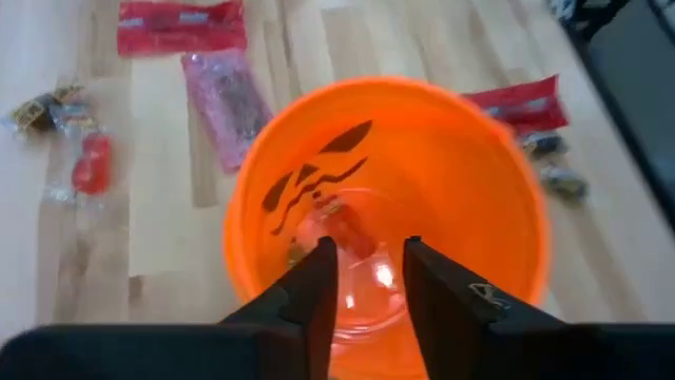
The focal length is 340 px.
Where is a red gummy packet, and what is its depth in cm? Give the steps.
Location: (162, 27)
Edges: (119, 30), (243, 22)
Size in pixels = sqrt((243 - 119)^2 + (30 - 22)^2) = 124 px
Actual size: about 11.0 cm
Depth = focal length * actual size / size in pixels = 340 * 11.0 / 124 = 30.2 cm
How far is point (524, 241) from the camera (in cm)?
16.8
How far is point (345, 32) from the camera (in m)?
0.34
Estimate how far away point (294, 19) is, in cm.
33.7
